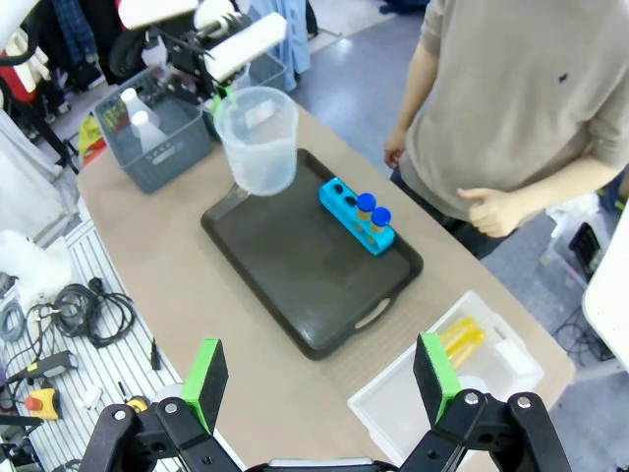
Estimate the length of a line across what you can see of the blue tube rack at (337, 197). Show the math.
True size ~ 17.4 cm
Edges: (325, 184), (387, 247)
Size in the image = sqrt((387 - 325)**2 + (247 - 184)**2) = 88 px
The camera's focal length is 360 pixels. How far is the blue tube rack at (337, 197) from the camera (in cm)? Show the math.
Distance = focal length * true size / size in the image = 360 * 17.4 / 88 = 71.2 cm
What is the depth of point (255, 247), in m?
0.715
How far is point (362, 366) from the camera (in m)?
0.609
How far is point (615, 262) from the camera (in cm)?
64.9
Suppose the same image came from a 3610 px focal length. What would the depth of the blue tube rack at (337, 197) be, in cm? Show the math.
Distance = focal length * true size / size in the image = 3610 * 17.4 / 88 = 713.8 cm
